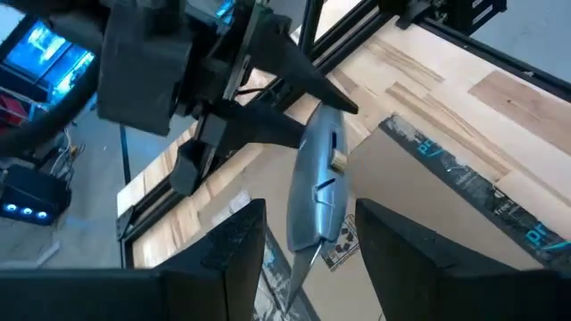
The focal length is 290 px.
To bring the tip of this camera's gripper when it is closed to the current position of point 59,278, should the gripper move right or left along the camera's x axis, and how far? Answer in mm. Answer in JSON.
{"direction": "left", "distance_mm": 37}

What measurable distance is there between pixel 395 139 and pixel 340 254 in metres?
0.184

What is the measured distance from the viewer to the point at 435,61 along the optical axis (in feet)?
1.456

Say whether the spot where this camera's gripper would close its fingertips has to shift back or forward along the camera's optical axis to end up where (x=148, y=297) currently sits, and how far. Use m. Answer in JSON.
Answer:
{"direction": "back", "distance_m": 0.075}

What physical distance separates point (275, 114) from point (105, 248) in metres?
2.589

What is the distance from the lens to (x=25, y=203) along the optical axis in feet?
8.854

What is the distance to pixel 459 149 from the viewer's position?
371mm

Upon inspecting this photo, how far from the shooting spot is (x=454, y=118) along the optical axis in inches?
15.42

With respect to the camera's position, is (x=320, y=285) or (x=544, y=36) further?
(x=544, y=36)

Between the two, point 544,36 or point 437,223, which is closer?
point 437,223

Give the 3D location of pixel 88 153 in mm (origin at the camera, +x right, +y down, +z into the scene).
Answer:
(-2235, -104, 3221)

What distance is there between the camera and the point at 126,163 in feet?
8.782

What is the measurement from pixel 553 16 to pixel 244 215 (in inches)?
69.74

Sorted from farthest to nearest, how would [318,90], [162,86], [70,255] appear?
[70,255] > [318,90] > [162,86]

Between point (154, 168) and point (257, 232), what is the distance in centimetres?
72.3

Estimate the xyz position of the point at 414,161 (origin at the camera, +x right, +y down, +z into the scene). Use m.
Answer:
(0.174, -0.002, 0.395)

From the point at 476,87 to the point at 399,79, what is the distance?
11.1 cm

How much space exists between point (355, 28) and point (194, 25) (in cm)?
46.7

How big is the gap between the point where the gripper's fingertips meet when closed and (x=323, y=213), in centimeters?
0.6

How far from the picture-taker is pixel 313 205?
117mm

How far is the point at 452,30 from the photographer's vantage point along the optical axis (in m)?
0.451

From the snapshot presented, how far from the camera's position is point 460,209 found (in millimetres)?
342

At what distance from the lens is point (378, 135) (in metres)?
0.442

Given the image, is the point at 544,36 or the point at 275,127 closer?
the point at 275,127

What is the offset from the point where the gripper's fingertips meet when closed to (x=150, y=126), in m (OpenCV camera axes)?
(-0.076, -0.037, 0.029)

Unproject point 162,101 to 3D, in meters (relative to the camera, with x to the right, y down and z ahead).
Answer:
(-0.058, -0.029, 0.133)

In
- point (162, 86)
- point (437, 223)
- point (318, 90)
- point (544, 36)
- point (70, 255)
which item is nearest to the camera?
point (162, 86)
